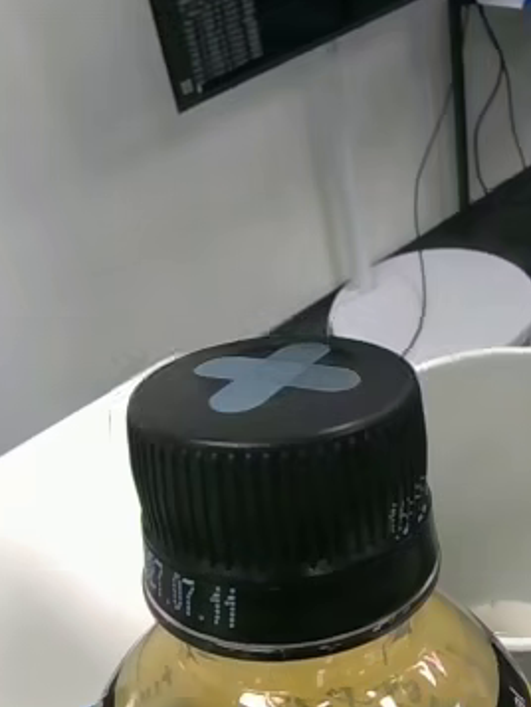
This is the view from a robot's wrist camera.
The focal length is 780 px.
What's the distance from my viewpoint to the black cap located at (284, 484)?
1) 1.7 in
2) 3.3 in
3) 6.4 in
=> 2)
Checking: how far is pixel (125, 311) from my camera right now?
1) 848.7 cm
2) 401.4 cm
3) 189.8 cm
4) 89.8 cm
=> 3)
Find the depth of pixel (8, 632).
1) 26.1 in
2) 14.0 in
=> 1)
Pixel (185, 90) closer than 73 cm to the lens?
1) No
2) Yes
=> 1)
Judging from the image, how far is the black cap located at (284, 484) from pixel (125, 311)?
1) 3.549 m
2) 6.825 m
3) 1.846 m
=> 3)
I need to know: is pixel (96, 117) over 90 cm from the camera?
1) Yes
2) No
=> 1)
